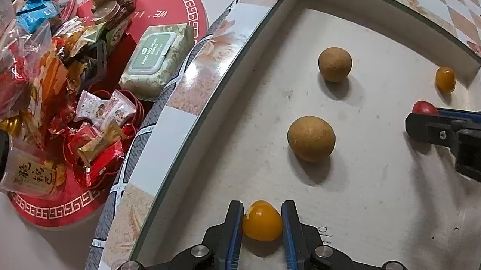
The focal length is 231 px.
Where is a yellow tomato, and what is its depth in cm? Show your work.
Position in the image: (261, 220)
Edges: (260, 241), (267, 201)
Size in pixels = sqrt((267 - 260)^2 + (241 - 201)^2) = 41 px
Physical size: about 2.1 cm
Distance from the camera = focal length * physical size / size in pixels = 231 * 2.1 / 41 = 11.8 cm
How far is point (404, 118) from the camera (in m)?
0.15
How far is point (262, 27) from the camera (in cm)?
14.1
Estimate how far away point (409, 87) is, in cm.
16.2
